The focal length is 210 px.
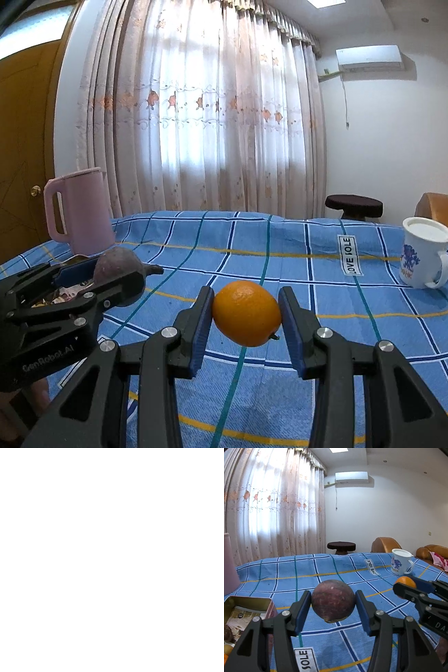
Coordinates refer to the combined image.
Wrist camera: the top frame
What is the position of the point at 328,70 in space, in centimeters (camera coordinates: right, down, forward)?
(121.8, -194.3, 185.9)

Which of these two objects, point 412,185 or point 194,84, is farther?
point 412,185

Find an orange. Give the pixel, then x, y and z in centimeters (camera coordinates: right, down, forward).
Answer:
(248, 313), at (1.1, 4.4, 9.8)

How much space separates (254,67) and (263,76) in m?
0.127

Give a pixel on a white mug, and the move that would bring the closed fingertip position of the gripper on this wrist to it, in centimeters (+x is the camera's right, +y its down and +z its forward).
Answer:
[423, 257], offset (28.2, 0.0, 8.0)

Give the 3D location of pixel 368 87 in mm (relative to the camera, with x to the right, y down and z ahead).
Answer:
(1568, -1608, 1606)

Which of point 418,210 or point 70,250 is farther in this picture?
point 418,210

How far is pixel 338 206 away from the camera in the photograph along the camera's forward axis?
5.873 ft

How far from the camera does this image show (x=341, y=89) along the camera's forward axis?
6.104ft

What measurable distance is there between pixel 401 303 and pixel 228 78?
1628mm

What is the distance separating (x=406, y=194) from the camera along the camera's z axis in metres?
1.619

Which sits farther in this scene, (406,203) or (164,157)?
(406,203)

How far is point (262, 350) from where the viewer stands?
0.184m

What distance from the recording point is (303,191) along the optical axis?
2.043 m

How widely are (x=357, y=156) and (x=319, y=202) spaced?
737mm

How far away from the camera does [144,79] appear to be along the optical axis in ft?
3.274

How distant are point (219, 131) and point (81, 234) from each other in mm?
1217

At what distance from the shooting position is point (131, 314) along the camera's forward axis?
9.86 inches

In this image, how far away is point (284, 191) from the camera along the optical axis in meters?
1.923
